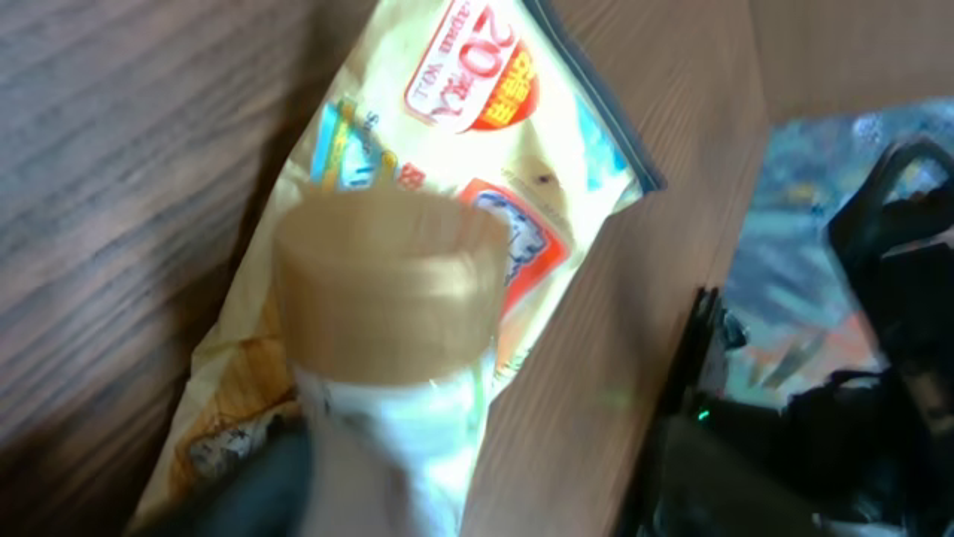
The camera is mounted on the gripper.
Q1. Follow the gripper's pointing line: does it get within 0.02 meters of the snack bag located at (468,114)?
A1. no

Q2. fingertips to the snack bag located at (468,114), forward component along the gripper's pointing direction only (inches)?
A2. Along the gripper's pointing direction, the snack bag located at (468,114) lies ahead of the fingertips by 3.9 inches.

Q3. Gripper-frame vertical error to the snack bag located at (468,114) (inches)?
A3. The gripper's vertical error to the snack bag located at (468,114), expressed in its own frame, is 1.9 inches up.

